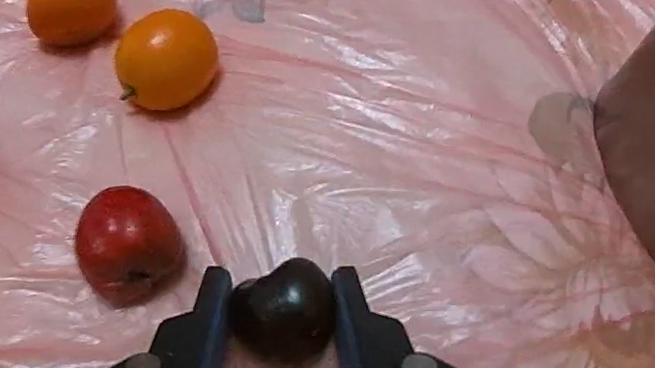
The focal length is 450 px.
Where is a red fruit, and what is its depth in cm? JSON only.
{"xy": [130, 247], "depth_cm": 11.8}
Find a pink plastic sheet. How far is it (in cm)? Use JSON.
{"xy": [416, 45], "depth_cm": 19.2}
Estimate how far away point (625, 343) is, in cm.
11.1
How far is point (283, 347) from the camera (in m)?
0.107
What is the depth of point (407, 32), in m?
0.197
